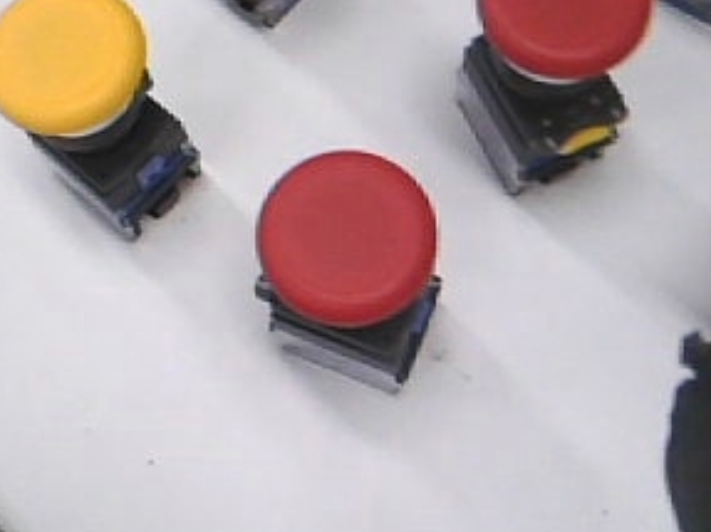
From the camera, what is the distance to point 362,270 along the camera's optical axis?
0.25 meters

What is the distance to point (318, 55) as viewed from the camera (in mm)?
349

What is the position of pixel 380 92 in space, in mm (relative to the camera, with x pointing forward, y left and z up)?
(344, -7, 49)

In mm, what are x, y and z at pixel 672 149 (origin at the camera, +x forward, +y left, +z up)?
(336, -86, 32)

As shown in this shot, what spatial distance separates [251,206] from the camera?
0.34 meters

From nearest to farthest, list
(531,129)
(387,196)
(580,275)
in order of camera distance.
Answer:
(387,196)
(531,129)
(580,275)

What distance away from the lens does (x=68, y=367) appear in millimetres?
321

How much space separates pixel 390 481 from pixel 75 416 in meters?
0.08

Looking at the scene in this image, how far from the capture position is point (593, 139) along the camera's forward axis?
0.30m

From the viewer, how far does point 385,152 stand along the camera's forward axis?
1.111 ft

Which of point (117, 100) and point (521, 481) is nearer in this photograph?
point (117, 100)

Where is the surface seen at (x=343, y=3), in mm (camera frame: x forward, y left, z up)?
(353, 4, 77)

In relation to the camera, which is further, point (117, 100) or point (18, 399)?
point (18, 399)

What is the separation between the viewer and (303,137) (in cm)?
34.1

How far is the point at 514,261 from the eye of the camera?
328 mm

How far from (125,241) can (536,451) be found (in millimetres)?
121

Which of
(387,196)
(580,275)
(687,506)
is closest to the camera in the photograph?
(687,506)

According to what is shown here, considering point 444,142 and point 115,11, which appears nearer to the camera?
point 115,11

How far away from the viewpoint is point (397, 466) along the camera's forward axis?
0.31 m

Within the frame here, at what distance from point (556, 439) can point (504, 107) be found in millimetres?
84

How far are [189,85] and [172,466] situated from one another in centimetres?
10.8

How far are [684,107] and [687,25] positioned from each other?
0.03 metres

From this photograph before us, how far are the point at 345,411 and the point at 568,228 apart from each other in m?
0.08
